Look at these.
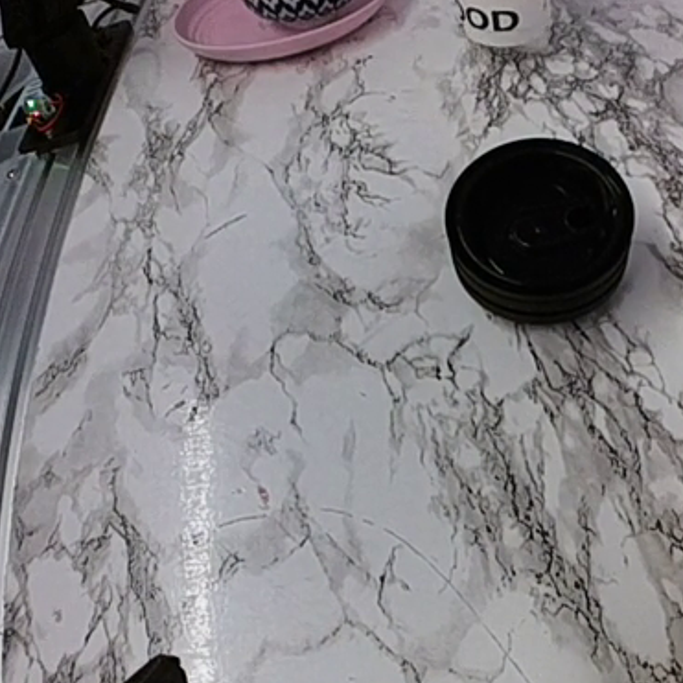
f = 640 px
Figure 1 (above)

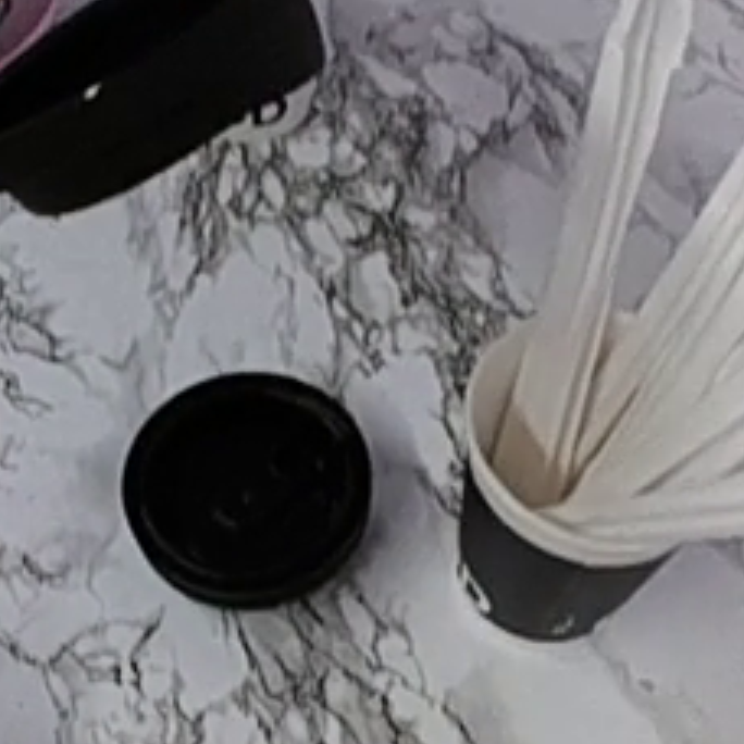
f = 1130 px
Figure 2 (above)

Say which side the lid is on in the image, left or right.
left
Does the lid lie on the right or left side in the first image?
right
